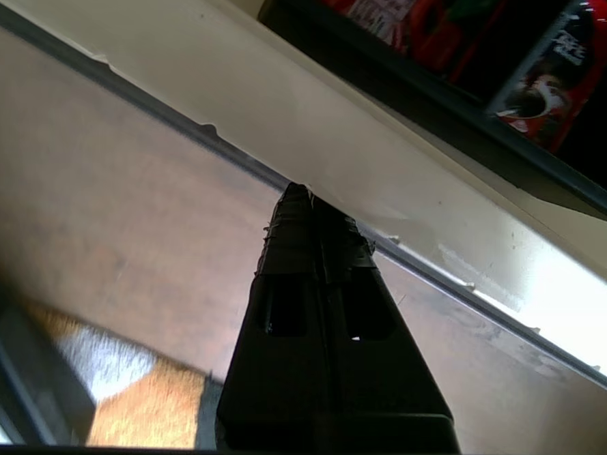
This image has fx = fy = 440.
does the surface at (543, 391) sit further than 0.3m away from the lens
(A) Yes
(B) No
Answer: A
